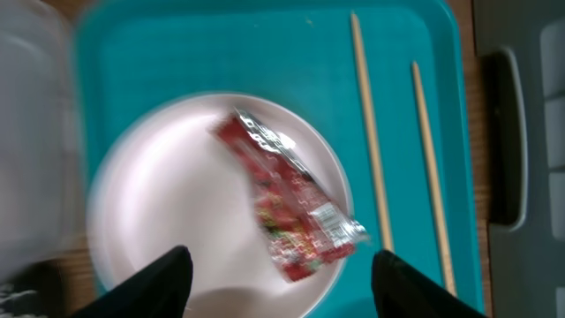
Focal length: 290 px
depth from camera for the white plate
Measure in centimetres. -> 22.1 centimeters
